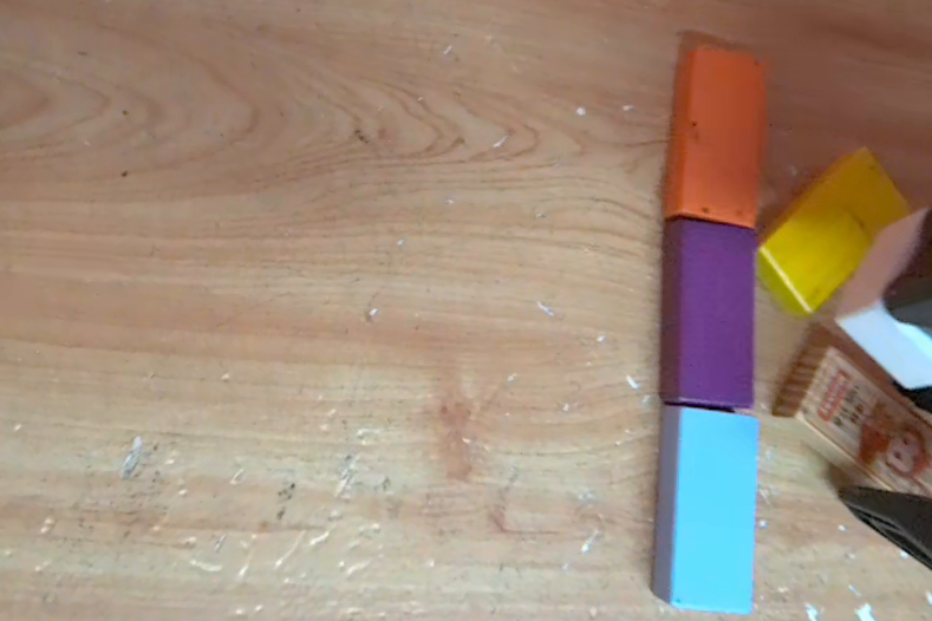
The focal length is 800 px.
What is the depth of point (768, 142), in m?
0.31
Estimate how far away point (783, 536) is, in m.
0.28
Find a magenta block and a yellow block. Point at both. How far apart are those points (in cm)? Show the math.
Magenta block: at (709, 252), depth ~ 28.0 cm
Yellow block: at (819, 242), depth ~ 28.9 cm
Gap in the image plane ~ 4.3 cm
Depth gap = 28.9 - 28.0 = 0.9 cm
Straight-line distance = sqrt(gap in the image plane**2 + depth gap**2) = sqrt(4.3**2 + 0.9**2) = 4.4 cm
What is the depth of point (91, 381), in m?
0.25
